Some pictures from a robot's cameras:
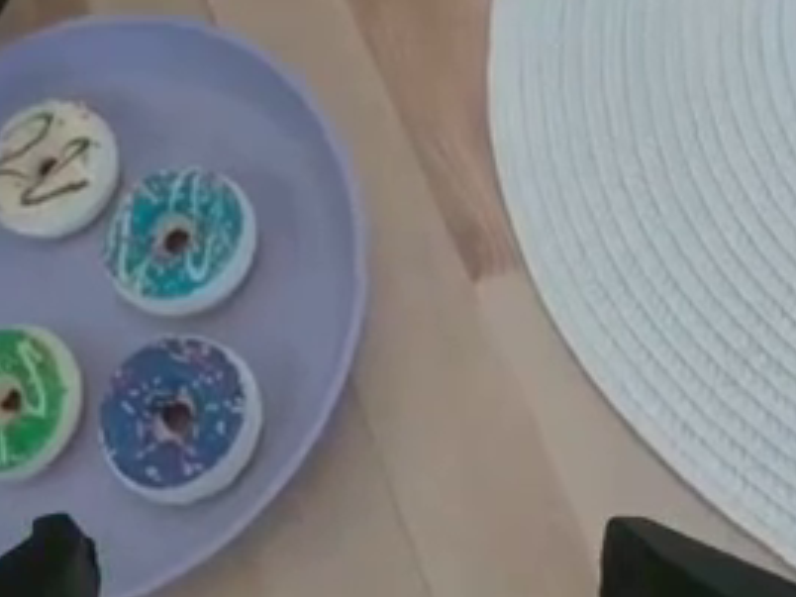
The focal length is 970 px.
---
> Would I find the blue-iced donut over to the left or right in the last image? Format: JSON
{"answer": "left"}
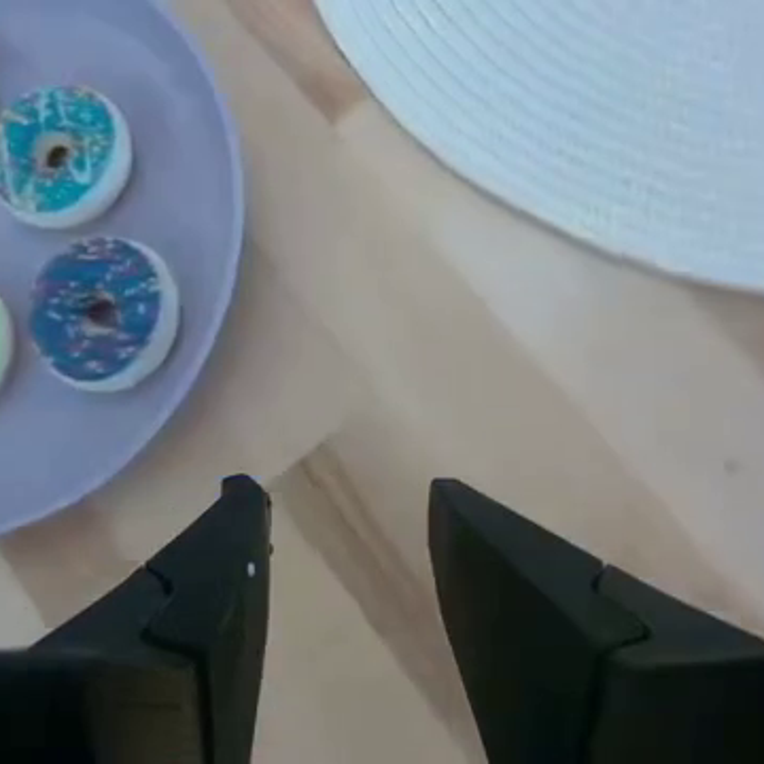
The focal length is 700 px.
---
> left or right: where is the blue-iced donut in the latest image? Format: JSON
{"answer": "left"}
